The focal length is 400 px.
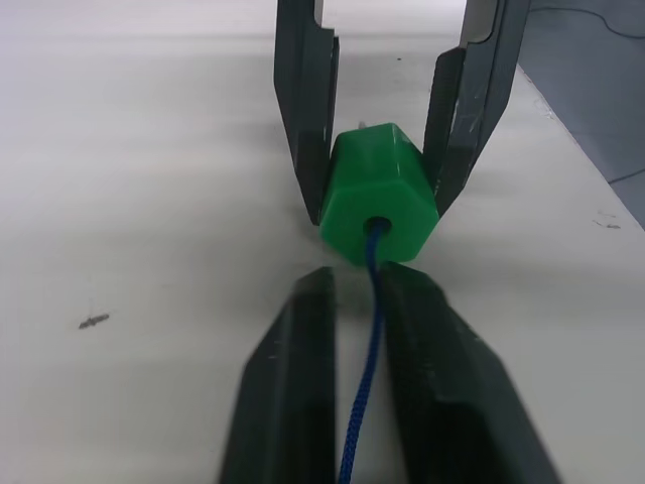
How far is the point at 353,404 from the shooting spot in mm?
81

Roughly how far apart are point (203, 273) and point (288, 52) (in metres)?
0.063

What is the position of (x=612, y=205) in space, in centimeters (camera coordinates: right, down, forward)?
(10.0, -1.2, 13.5)

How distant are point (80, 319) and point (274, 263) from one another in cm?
5.4

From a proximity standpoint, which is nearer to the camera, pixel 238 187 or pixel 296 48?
pixel 296 48

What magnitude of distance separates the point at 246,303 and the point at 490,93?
80mm

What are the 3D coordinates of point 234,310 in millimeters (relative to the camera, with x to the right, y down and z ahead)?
(-23, 18, 106)

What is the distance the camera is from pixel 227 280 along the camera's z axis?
11.2 centimetres

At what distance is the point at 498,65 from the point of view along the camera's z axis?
0.293ft

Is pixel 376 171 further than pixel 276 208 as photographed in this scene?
No

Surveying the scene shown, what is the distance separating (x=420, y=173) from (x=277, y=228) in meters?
0.047

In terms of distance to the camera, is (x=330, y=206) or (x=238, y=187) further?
(x=238, y=187)

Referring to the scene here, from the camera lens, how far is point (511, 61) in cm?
8.9

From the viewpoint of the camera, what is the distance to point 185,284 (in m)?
0.112

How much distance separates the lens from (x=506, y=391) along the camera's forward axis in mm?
64

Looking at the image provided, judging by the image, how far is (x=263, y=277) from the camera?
0.112 metres

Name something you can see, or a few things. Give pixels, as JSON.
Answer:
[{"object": "lace", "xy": [372, 354]}]

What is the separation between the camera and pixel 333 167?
0.344 feet
